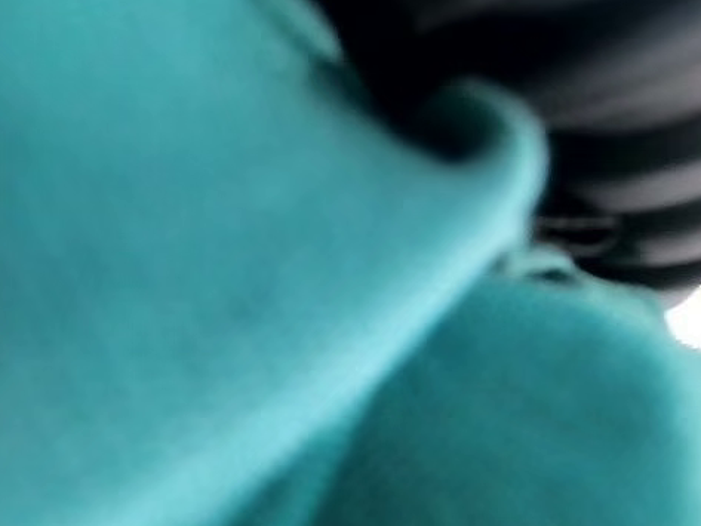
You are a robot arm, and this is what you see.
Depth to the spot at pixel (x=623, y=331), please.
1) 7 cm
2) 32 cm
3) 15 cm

1) 7 cm

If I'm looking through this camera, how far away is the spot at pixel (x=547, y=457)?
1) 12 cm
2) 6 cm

2) 6 cm

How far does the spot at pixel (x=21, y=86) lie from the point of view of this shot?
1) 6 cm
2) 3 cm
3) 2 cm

1) 6 cm

